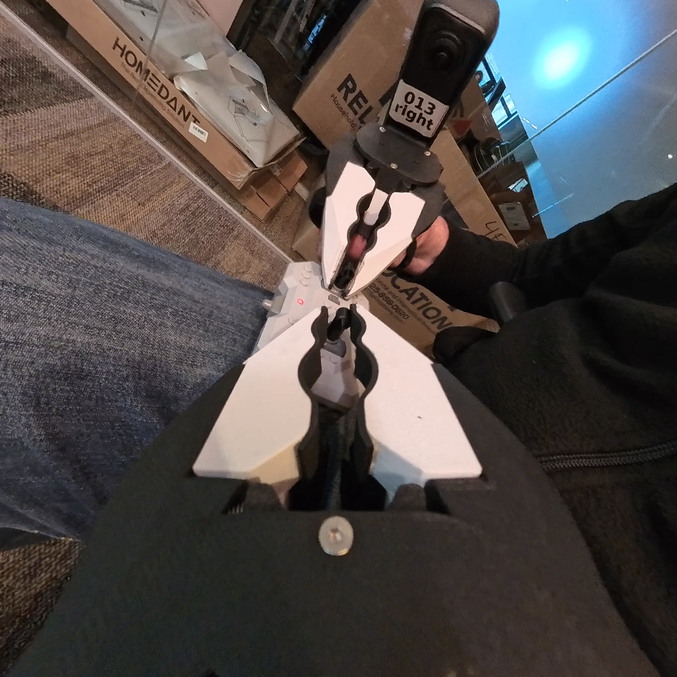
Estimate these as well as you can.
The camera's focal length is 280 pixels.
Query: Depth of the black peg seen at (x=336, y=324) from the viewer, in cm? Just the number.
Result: 14.4
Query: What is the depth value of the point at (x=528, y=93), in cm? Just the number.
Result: 78.7
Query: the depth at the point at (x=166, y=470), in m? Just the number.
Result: 0.063
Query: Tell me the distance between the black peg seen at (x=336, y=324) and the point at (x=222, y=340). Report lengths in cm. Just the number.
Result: 6.0
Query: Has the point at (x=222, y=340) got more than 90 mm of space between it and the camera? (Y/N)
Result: Y.
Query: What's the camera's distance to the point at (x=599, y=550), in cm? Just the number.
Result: 11.6
